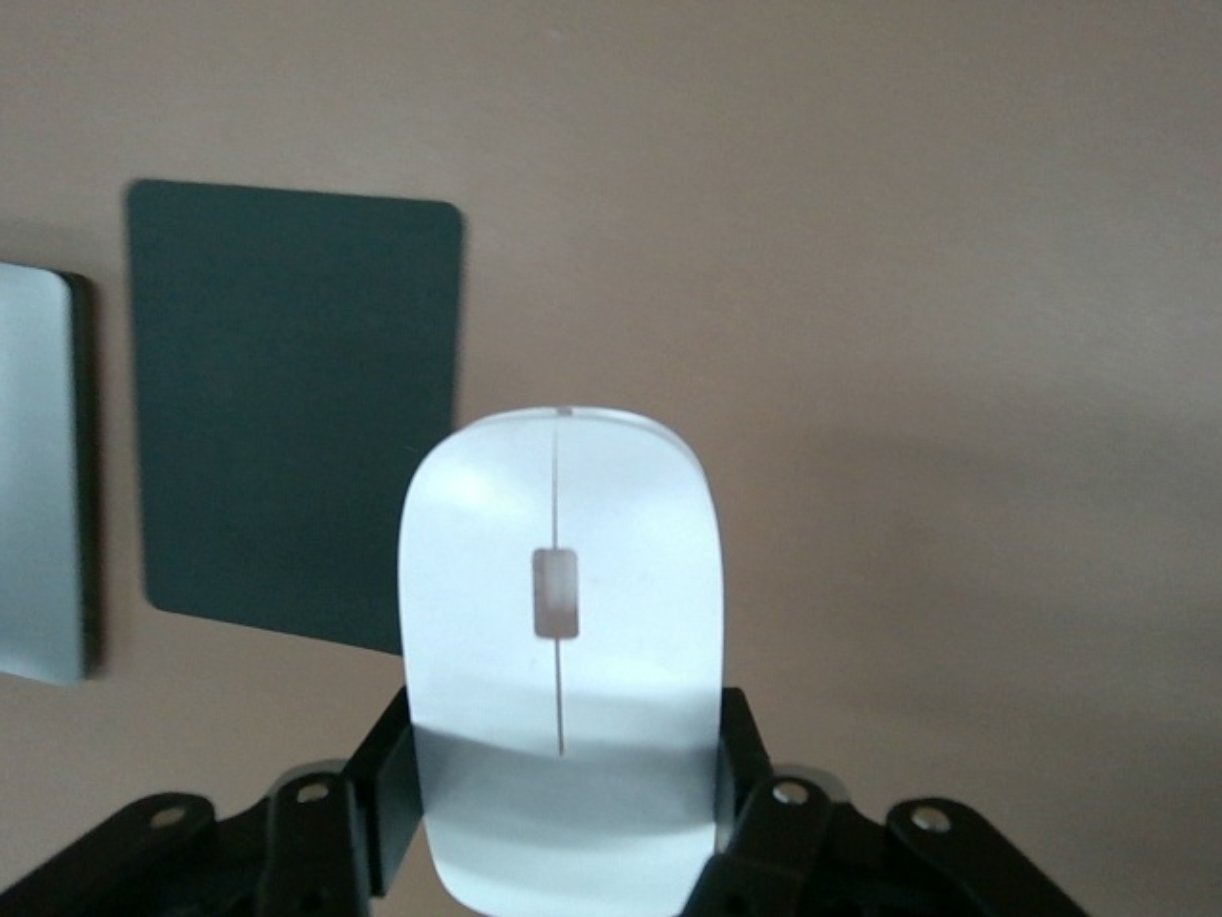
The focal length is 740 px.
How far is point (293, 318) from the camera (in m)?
0.33
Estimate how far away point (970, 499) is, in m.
0.30
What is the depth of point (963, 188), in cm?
27.5
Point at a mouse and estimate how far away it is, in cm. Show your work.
Pixel: (562, 616)
Edge pixels: (405, 661), (722, 661)
Span in pixels = 722 − 405 = 317 px
Real span ≈ 5.7 cm
Distance from the camera = focal length × real span ÷ span in pixels = 740 × 5.7 ÷ 317 = 13.3 cm
